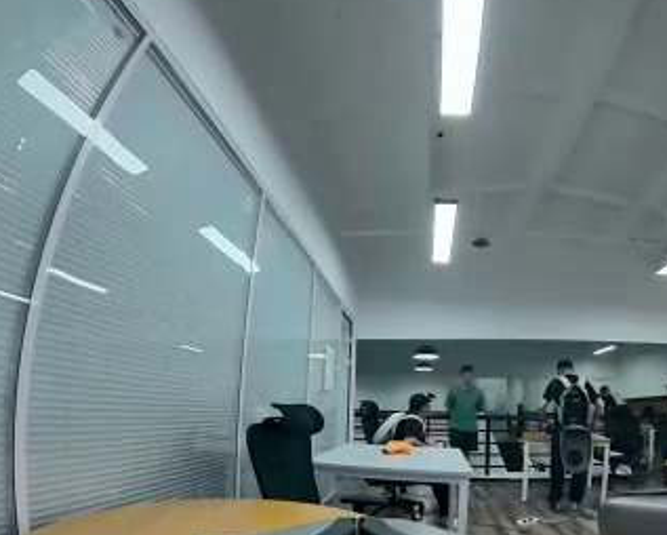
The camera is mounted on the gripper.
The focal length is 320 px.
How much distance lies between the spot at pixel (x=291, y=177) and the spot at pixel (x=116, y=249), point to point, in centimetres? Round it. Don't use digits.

One hundred seventy-five centimetres.

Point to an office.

(x=569, y=413)

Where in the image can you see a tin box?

Tin box not visible.

